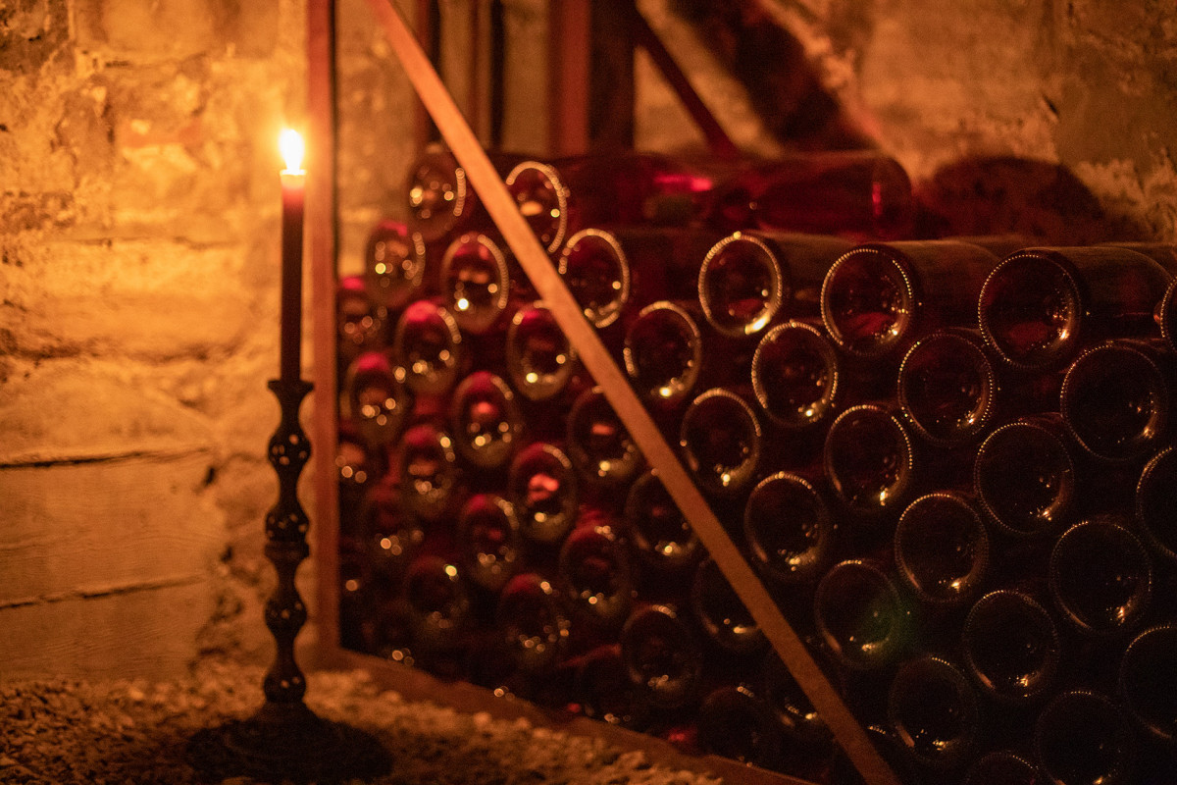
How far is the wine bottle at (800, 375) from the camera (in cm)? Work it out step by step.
Opposite edges: (795, 320), (795, 429)
True size ≈ 7.9 cm
Apparent size = 429 - 320 = 109 px
Focal length ≈ 2950 px
Depth = focal length × true size / apparent size = 2950 × 7.9 / 109 = 213.8 cm
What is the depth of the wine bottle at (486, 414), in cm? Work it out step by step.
Opposite edges: (486, 371), (486, 468)
True size ≈ 7.7 cm
Apparent size = 468 - 371 = 97 px
Depth = focal length × true size / apparent size = 2950 × 7.7 / 97 = 234.2 cm
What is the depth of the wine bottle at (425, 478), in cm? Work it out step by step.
Opposite edges: (428, 424), (428, 520)
True size ≈ 7.7 cm
Apparent size = 520 - 424 = 96 px
Depth = focal length × true size / apparent size = 2950 × 7.7 / 96 = 236.6 cm
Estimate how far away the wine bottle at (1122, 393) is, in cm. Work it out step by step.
Opposite edges: (1115, 341), (1115, 461)
True size ≈ 8.1 cm
Apparent size = 461 - 341 = 120 px
Depth = focal length × true size / apparent size = 2950 × 8.1 / 120 = 199.1 cm
